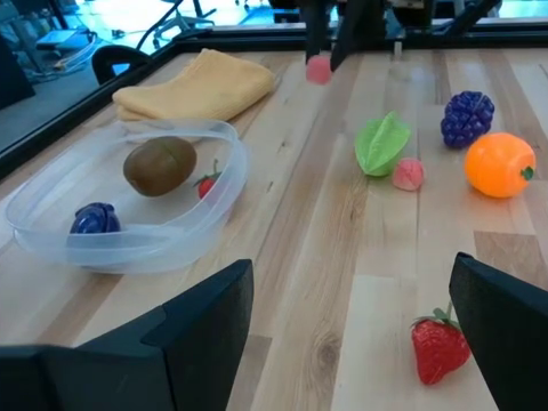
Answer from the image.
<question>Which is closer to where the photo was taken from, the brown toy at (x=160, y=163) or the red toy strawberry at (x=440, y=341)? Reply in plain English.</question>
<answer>The red toy strawberry, it seems.</answer>
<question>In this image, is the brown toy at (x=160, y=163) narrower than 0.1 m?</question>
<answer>yes</answer>
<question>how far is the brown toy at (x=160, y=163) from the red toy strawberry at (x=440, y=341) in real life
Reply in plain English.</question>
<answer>Best guess: 0.261 m.</answer>
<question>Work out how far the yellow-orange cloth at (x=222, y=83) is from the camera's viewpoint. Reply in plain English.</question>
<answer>Around 0.495 m.</answer>
